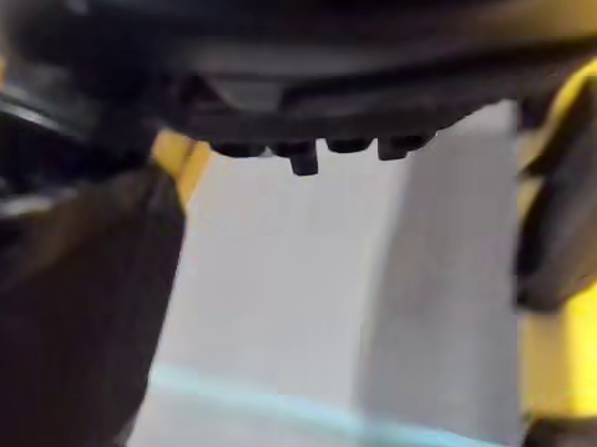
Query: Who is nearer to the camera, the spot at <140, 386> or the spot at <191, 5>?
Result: the spot at <191, 5>
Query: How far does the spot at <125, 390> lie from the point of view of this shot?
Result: 2.5 inches
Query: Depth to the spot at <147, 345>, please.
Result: 2.6 inches
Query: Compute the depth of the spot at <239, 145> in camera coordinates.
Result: 3.4 inches
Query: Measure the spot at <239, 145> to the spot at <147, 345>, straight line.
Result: 1.8 inches
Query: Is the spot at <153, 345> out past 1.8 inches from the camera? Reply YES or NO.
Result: YES
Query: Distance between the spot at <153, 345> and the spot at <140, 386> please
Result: 0.3 inches
